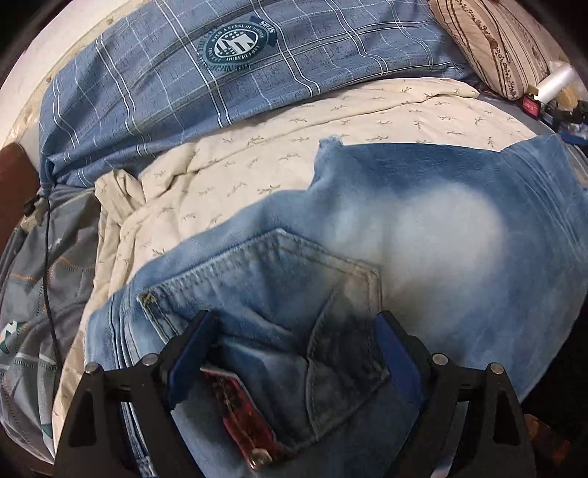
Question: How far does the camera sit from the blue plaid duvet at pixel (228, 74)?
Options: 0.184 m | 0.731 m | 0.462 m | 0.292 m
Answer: 0.292 m

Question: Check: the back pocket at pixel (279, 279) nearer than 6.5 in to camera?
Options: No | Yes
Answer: Yes

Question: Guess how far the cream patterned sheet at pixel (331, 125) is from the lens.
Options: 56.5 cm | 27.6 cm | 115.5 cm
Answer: 27.6 cm

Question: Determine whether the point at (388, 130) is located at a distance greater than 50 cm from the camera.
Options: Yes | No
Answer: No

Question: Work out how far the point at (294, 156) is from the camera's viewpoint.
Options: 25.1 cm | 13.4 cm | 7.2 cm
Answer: 25.1 cm

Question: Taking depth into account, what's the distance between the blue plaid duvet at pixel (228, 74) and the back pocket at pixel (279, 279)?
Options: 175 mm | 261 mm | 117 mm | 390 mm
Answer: 390 mm

